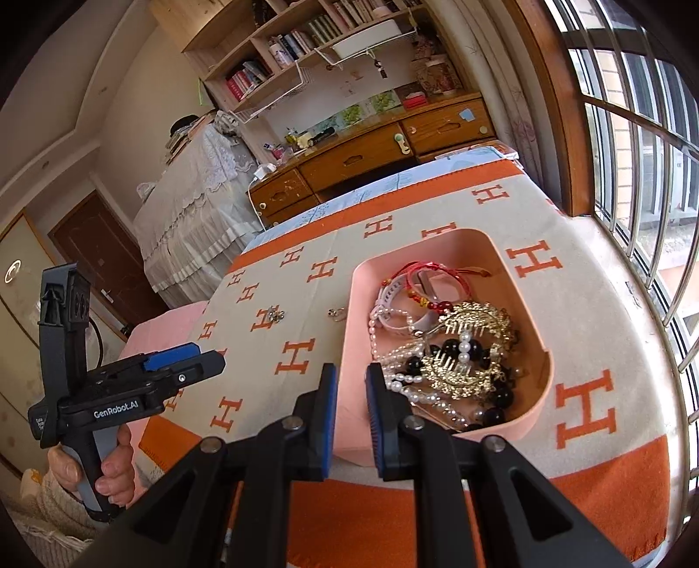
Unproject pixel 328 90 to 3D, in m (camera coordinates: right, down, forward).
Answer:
(-0.125, -1.209, 1.184)

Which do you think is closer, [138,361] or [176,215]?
[138,361]

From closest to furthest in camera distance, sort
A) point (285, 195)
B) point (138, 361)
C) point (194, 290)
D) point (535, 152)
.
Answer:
point (138, 361) < point (535, 152) < point (285, 195) < point (194, 290)

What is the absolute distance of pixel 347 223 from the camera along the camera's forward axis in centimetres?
45.8

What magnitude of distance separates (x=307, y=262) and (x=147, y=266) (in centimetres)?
233.5

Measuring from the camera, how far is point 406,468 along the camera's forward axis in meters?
0.07

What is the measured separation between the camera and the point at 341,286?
1.091ft

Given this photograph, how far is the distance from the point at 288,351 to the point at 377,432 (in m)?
0.23

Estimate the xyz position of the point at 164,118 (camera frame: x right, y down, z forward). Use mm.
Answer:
(-1366, -1339, 1251)

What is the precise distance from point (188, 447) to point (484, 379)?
1.137 ft

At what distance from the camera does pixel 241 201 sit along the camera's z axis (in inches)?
52.13

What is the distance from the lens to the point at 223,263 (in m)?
1.52

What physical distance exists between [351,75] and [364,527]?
169.8cm

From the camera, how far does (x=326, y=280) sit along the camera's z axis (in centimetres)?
36.2

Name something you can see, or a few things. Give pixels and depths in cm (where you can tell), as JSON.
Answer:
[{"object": "small ring", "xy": [337, 311]}, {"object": "pink box", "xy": [358, 332], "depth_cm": 21.8}]

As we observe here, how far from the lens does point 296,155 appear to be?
1.24m

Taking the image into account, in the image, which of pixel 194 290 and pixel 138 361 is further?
pixel 194 290

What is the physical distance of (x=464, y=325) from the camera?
0.597 feet
